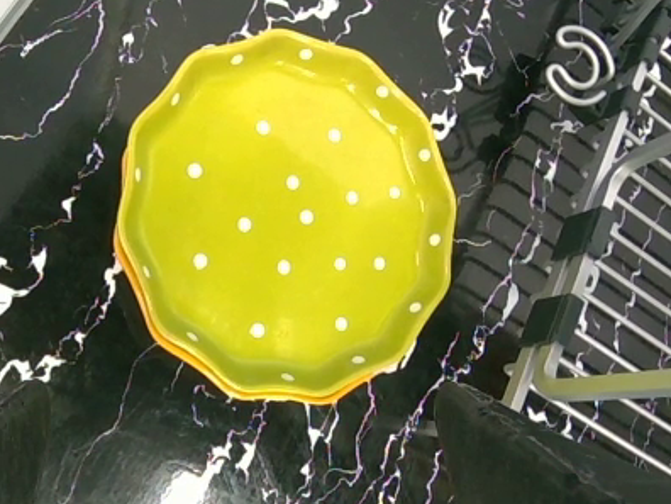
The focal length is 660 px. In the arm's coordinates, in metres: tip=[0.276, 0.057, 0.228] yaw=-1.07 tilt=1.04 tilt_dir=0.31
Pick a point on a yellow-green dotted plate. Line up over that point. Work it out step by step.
Yellow-green dotted plate: at (285, 229)
Going straight down, the gripper lands at: (125, 403)
Error right in the picture ≈ 0.080 m
Error up in the picture ≈ 0.095 m
Picture right, in the arm's axes = (cos(yaw), sin(yaw)) = (cos(-1.07), sin(-1.07)) = (0.480, -0.877)
Picture up, in the arm's axes = (-sin(yaw), cos(yaw)) = (0.877, 0.480)
Move = error right * picture right + error up * picture up = 0.080 * (0.480, -0.877) + 0.095 * (0.877, 0.480) = (0.122, -0.025) m
Target = tip + move = (0.276, 0.057) + (0.122, -0.025) = (0.398, 0.032) m
Distance to move = sqrt(0.122^2 + (-0.025)^2) = 0.125 m
Lined up before the move (within 0.02 m)? 0.125 >= 0.02, so no
